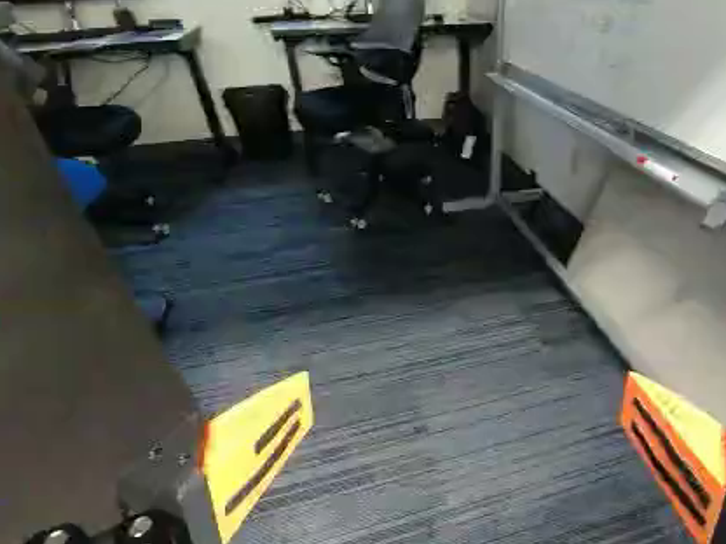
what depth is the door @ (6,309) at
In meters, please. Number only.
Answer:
0.674
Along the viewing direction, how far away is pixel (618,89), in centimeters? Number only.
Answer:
96.7
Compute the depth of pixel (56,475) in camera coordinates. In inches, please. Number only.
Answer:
27.0
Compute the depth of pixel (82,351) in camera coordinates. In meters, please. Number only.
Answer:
0.817
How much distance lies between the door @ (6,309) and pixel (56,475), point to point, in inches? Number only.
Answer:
9.7
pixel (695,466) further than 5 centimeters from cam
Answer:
yes
